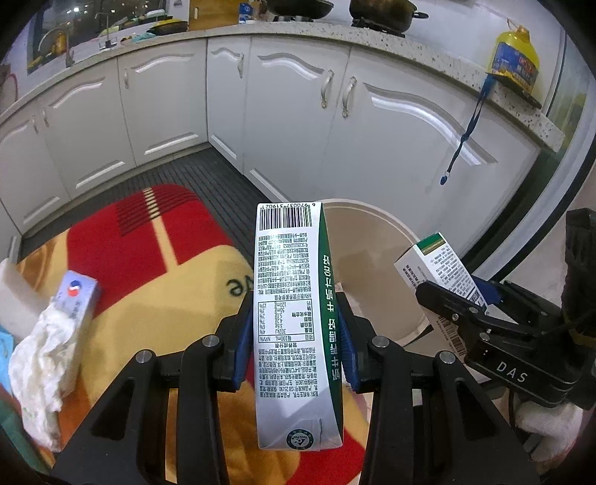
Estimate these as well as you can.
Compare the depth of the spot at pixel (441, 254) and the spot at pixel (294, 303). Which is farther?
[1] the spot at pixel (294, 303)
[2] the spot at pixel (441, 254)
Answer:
[2] the spot at pixel (441, 254)
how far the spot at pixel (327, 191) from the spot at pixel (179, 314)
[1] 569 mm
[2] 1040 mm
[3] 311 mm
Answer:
[1] 569 mm
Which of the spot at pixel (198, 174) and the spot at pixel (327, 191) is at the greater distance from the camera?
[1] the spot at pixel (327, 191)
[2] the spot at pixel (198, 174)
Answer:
[2] the spot at pixel (198, 174)
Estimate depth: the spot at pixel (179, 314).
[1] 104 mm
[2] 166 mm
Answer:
[2] 166 mm
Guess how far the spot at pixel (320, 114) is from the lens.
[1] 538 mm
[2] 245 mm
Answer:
[1] 538 mm
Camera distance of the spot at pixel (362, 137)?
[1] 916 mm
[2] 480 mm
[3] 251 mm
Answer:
[2] 480 mm
